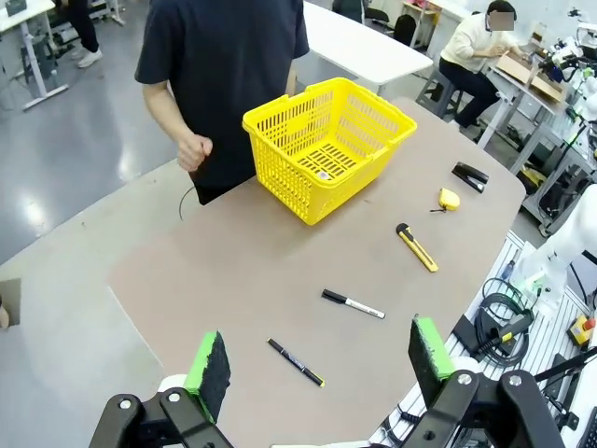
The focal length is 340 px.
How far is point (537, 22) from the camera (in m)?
2.604
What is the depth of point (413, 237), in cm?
78.8
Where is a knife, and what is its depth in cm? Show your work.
Location: (416, 247)
Opposite edges: (398, 224), (433, 272)
Size in the image = sqrt((433 - 398)**2 + (272 - 224)**2) = 59 px
Physical size ~ 14.3 cm
Depth = focal length * physical size / size in the image = 340 * 14.3 / 59 = 82.4 cm
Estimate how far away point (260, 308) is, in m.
0.643
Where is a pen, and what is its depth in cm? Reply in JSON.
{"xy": [296, 361], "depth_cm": 58.4}
